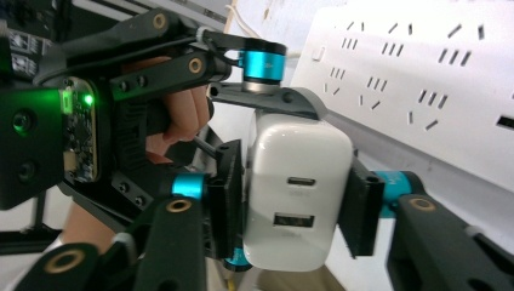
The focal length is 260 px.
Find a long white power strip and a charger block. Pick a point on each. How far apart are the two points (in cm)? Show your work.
Long white power strip: pixel (423, 78), depth ~ 16.2 cm
Charger block: pixel (296, 187), depth ~ 6.2 cm
Offset across the image ~ 10.7 cm
Depth offset = 16.2 - 6.2 = 10.0 cm
Straight-line distance = sqrt(offset across the image**2 + depth offset**2) = sqrt(10.7**2 + 10.0**2) = 14.6 cm
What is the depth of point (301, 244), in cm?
7.2
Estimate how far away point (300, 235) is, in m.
0.070
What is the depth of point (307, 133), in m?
0.060
